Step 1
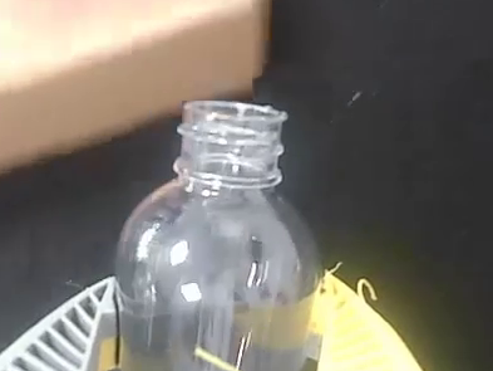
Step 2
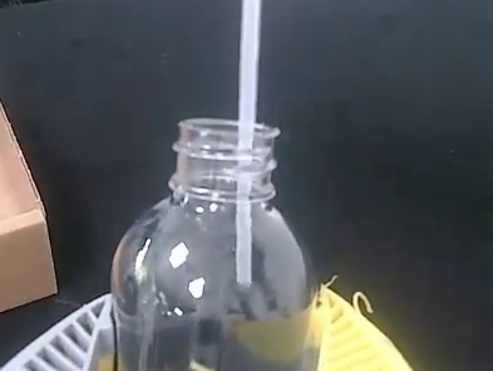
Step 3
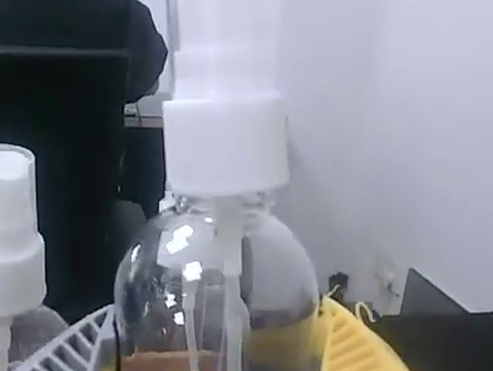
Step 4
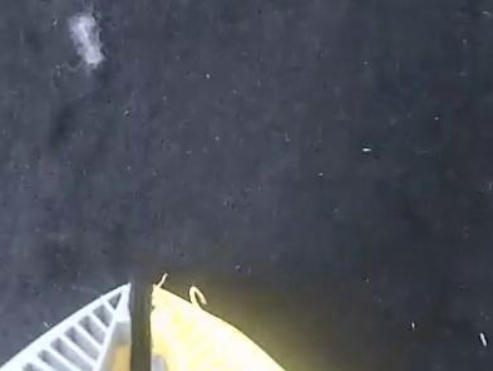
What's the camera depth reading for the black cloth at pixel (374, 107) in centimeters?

15.3

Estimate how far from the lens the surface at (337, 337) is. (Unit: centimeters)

14.4

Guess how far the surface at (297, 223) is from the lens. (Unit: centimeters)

14.6

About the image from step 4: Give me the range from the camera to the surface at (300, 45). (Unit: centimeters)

15.3

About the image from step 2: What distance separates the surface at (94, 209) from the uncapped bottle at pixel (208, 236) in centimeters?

23.4

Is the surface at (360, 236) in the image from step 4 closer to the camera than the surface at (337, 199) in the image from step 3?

Yes

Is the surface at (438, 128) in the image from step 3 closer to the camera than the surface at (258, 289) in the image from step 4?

No

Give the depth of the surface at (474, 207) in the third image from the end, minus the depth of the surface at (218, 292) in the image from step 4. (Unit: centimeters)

22.7

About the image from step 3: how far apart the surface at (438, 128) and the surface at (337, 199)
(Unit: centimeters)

51.9

